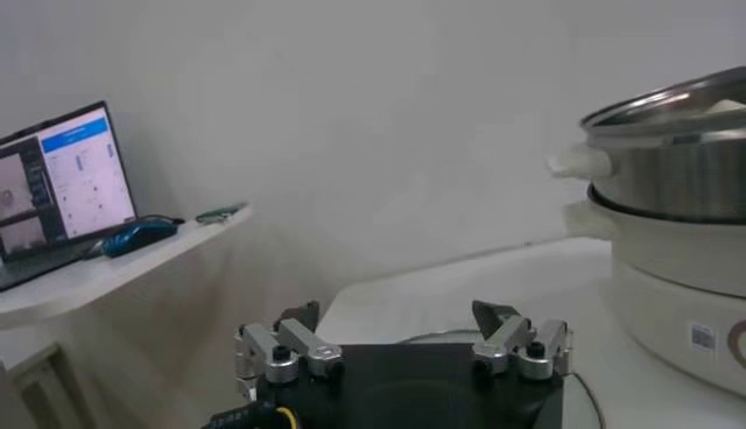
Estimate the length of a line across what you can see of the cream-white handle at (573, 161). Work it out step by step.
Physical span ≈ 6.1 cm
Endpoints: (546, 161), (610, 161)
Span in the image = 610 - 546 = 64 px
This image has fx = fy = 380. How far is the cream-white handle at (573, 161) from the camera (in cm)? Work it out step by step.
Depth = focal length * physical span / span in the image = 380 * 6.1 / 64 = 36.2 cm
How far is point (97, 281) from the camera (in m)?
0.378
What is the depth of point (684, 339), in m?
0.311
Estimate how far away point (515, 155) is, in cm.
65.0
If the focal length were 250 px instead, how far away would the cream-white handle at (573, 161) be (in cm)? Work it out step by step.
Depth = focal length * physical span / span in the image = 250 * 6.1 / 64 = 23.8 cm
